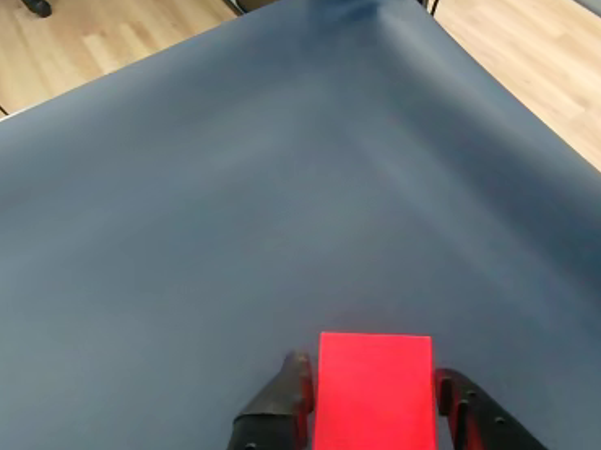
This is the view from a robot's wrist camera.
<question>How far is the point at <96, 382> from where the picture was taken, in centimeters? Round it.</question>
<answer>15 centimeters</answer>
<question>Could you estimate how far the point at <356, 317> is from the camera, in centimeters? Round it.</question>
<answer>15 centimeters</answer>
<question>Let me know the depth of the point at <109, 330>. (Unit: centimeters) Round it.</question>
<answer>16 centimeters</answer>
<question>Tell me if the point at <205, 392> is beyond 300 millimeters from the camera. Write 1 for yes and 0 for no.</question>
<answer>0</answer>
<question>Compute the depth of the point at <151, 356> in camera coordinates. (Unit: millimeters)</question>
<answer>156 millimeters</answer>
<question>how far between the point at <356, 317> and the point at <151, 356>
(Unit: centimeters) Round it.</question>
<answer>8 centimeters</answer>
